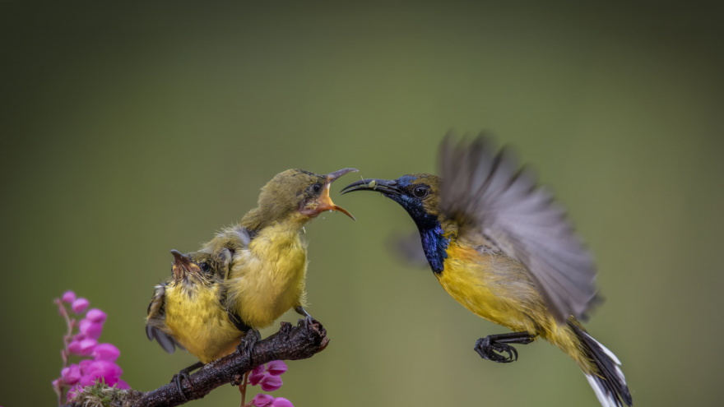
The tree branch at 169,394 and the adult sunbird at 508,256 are 122 millimetres apart.
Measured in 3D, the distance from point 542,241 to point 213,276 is 102 millimetres.
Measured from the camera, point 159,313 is 294 millimetres away.
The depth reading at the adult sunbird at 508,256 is 329 millimetres.
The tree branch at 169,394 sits 270 millimetres from the camera.
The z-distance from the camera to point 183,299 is 281 millimetres.
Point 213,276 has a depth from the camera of 283 millimetres.
